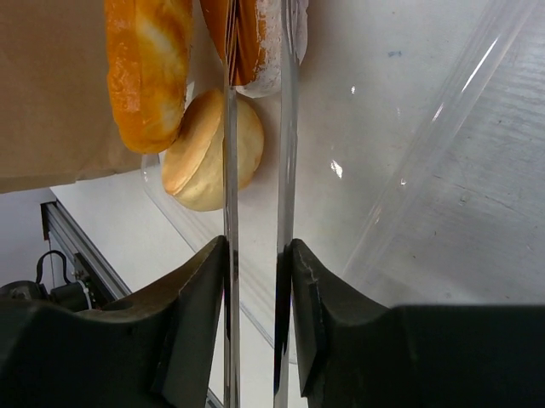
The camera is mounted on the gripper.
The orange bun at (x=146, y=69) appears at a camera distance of 16 cm.
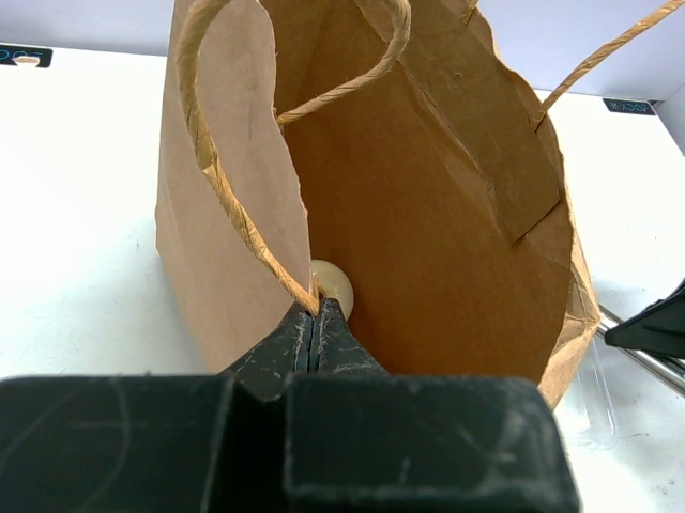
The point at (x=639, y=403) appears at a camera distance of 48 cm.
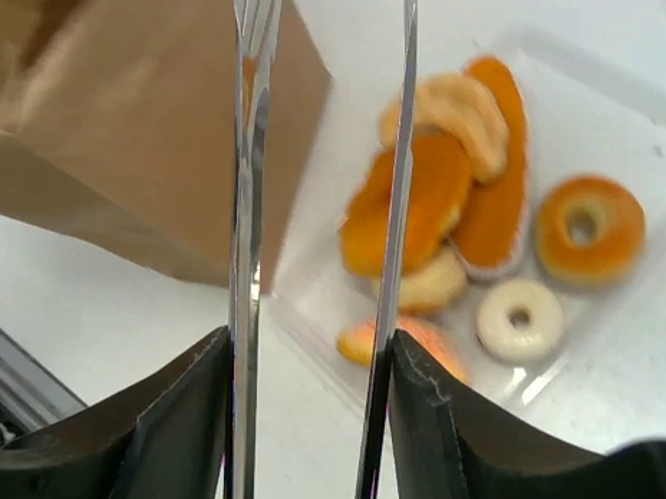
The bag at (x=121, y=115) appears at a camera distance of 36 cm.
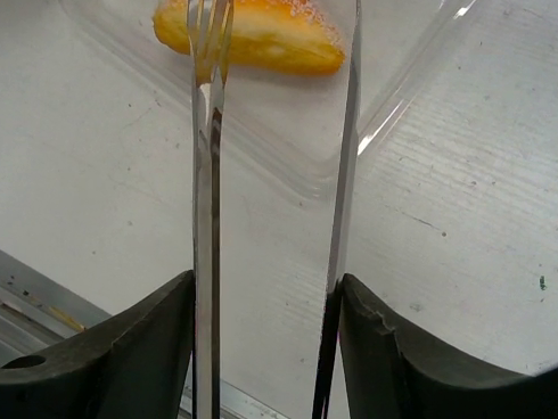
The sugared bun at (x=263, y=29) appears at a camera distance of 24 cm.
